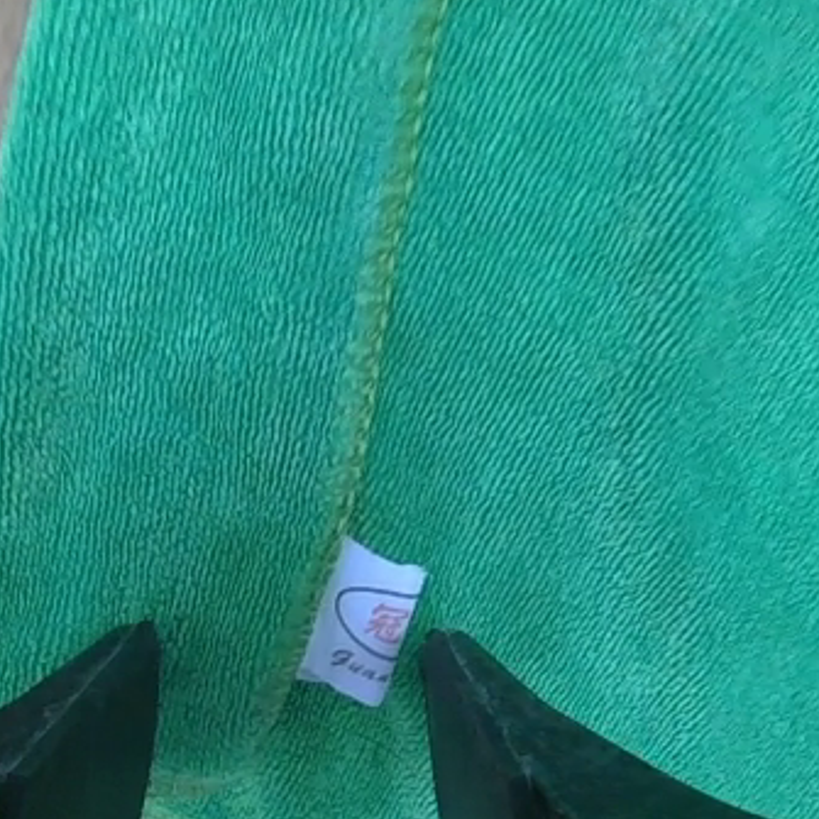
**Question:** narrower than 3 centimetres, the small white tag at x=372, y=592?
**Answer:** Yes.

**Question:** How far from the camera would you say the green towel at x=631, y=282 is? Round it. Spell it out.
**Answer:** Thirteen centimetres.

